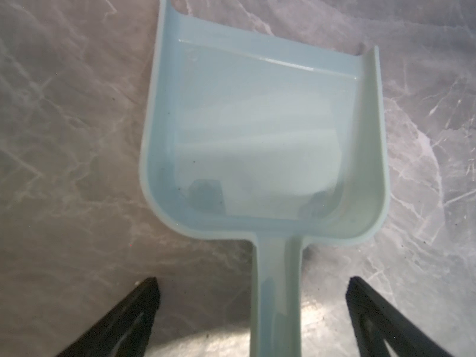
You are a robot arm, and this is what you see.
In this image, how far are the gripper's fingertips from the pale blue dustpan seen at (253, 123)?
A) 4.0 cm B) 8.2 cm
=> B
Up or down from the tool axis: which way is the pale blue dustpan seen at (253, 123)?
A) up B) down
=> A
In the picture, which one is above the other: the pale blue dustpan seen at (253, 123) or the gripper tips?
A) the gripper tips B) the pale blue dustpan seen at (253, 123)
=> B
